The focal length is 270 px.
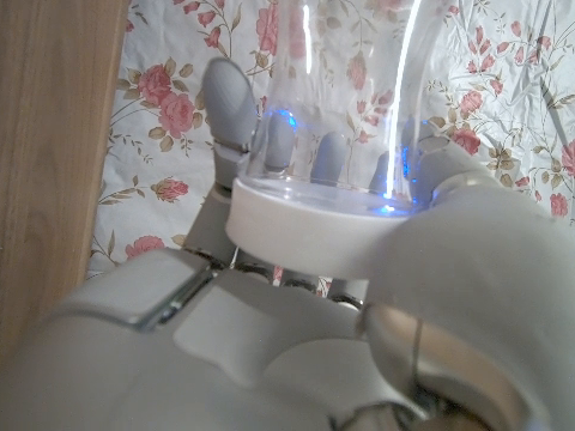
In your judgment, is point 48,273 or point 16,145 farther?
point 48,273

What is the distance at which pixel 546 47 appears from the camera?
391mm

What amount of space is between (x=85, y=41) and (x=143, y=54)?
0.10 meters

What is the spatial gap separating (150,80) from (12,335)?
339 millimetres

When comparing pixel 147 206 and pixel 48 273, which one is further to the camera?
pixel 147 206

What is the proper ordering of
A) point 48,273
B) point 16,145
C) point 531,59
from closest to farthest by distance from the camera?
point 16,145 < point 48,273 < point 531,59

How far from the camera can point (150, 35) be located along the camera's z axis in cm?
43.7

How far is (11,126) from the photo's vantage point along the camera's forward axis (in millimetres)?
291

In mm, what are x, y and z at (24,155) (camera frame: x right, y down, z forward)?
(-257, -55, 308)

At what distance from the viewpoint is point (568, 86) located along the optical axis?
0.39 m

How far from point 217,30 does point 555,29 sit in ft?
1.78

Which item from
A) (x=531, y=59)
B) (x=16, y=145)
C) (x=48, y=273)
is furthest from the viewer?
(x=531, y=59)

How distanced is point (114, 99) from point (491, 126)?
58.4 centimetres

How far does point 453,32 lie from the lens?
39.6cm

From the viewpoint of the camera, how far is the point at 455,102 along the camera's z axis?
0.40m

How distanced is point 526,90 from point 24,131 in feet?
2.19

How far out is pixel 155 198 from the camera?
0.44 metres

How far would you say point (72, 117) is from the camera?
0.35 m

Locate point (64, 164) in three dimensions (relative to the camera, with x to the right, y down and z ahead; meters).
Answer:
(-0.255, -0.054, 0.353)

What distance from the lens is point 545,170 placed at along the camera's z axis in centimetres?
40.7

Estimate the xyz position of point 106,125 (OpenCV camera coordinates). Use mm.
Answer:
(-242, -113, 405)

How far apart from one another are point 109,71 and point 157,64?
7.0 centimetres
